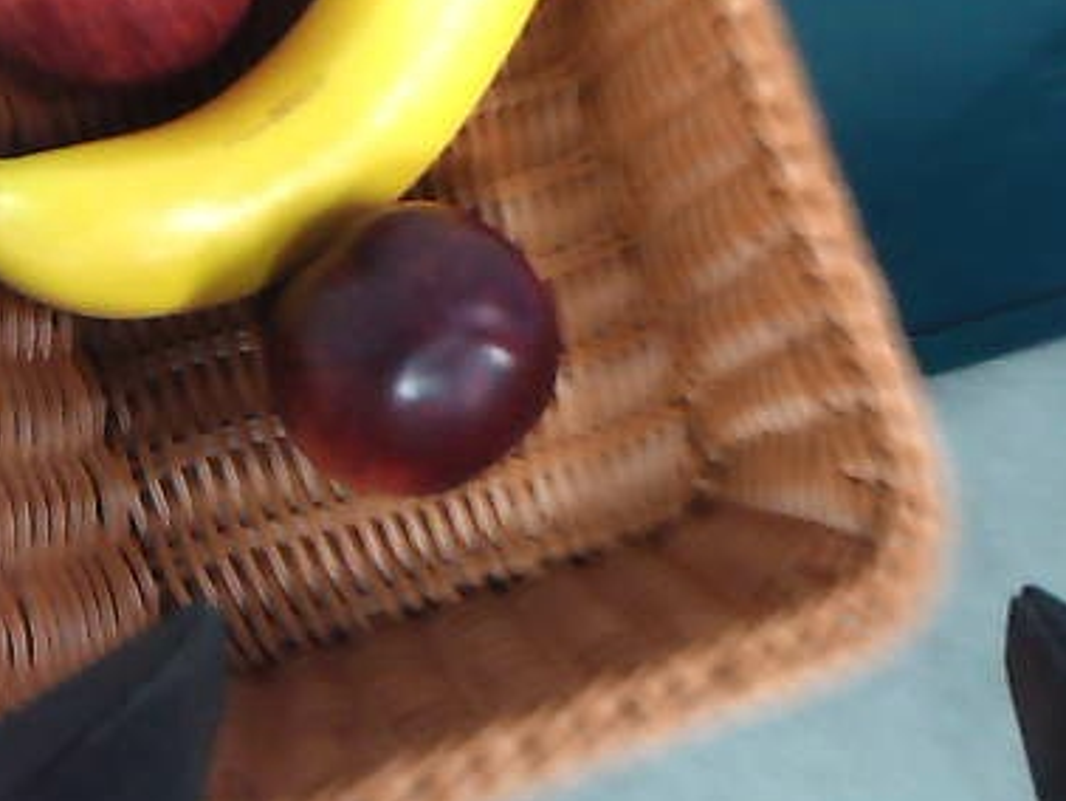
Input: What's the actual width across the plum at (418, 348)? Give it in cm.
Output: The plum at (418, 348): about 5.9 centimeters.
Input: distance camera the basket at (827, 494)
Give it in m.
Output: The camera is 0.278 meters from the basket at (827, 494).
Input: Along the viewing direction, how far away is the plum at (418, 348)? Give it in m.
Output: Close to 0.244 meters.
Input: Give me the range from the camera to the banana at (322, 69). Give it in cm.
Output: Estimated at 27.6 centimeters.
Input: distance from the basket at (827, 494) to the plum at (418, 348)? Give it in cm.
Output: It comes to 9.6 centimeters.
